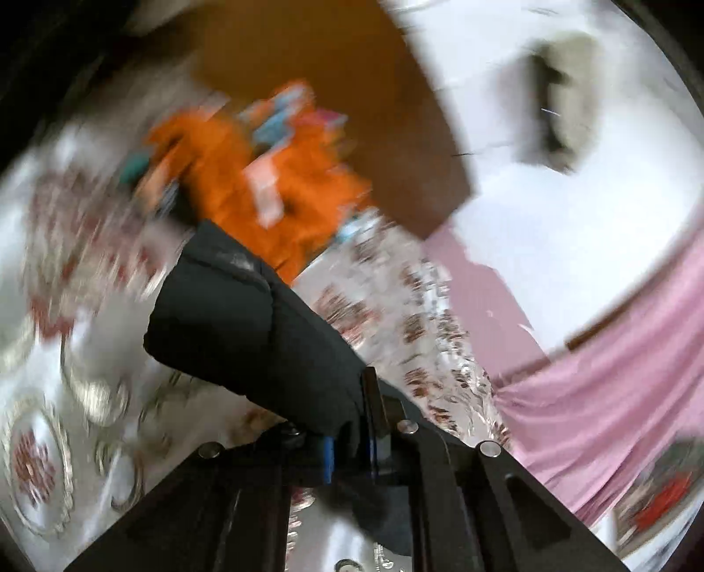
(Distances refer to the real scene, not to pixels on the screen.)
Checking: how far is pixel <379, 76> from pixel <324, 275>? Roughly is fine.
60 centimetres

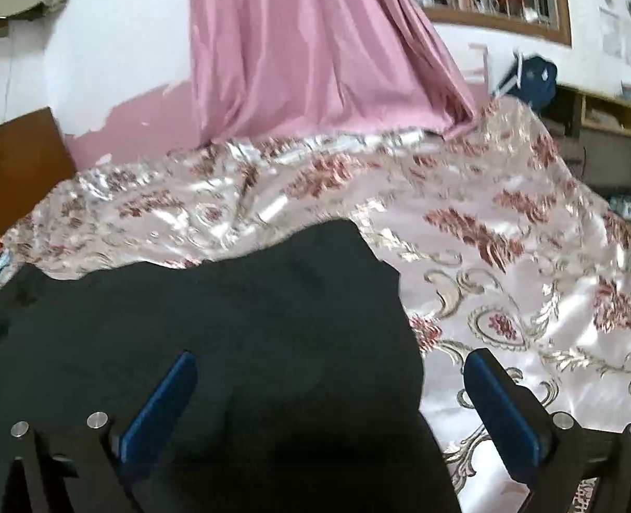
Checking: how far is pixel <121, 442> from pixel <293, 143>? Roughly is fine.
111 centimetres

